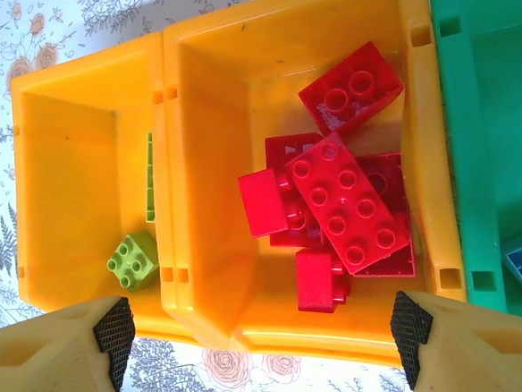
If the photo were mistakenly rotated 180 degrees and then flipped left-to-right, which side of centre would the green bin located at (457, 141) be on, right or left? right
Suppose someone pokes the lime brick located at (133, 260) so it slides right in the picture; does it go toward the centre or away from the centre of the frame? toward the centre
